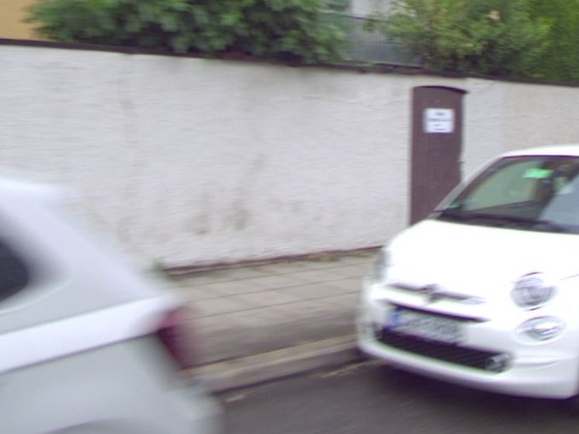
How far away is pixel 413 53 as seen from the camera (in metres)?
12.2

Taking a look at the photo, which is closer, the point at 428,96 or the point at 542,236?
the point at 542,236

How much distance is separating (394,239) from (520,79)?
714 cm

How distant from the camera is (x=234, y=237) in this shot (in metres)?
8.66

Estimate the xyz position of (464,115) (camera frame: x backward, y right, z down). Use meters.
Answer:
(-11.00, 2.31, -1.28)

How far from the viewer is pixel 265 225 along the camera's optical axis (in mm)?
8909

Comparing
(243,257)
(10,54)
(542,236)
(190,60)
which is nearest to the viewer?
(542,236)

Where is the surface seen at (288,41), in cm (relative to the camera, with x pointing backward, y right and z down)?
(-863, -1, -176)

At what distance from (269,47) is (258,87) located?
42 cm

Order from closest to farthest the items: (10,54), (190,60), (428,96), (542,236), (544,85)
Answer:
(542,236), (10,54), (190,60), (428,96), (544,85)

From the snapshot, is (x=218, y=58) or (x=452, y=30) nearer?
(x=218, y=58)

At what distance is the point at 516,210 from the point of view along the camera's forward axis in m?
5.30

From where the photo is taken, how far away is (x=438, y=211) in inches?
225

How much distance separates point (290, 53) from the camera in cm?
885

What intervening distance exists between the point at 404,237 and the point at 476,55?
6.82 metres

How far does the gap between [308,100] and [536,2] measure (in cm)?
566

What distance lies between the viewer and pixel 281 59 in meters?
8.83

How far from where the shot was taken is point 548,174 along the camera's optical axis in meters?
6.61

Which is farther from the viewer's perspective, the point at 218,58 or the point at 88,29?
the point at 218,58

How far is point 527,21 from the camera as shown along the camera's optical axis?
11534 millimetres

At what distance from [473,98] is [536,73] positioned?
2420mm

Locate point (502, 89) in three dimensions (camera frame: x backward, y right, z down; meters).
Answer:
(-11.51, 2.94, -1.70)

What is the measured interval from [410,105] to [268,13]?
2660 mm
